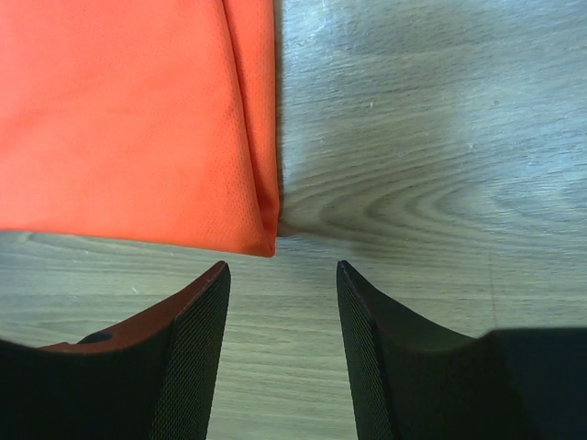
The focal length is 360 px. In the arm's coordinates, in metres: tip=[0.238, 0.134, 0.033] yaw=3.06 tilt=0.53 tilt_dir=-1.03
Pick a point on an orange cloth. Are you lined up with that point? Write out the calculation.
Orange cloth: at (138, 103)
Where the gripper would land: (297, 245)
Gap right in the picture ≈ -0.063 m
Gap up in the picture ≈ 0.064 m
Picture right, in the arm's axes = (cos(yaw), sin(yaw)) = (cos(3.06), sin(3.06)) = (-0.997, 0.082)
Picture up, in the arm's axes = (-sin(yaw), cos(yaw)) = (-0.082, -0.997)
Move = gap right × picture right + gap up × picture up = -0.063 × (-0.997, 0.082) + 0.064 × (-0.082, -0.997) = (0.058, -0.069) m
Target = tip + move = (0.238, 0.134) + (0.058, -0.069) = (0.296, 0.065) m
Distance to move = √(0.058² + (-0.069)²) = 0.090 m
Lined up (within 0.02 m)? 0.090 ≥ 0.02, so no
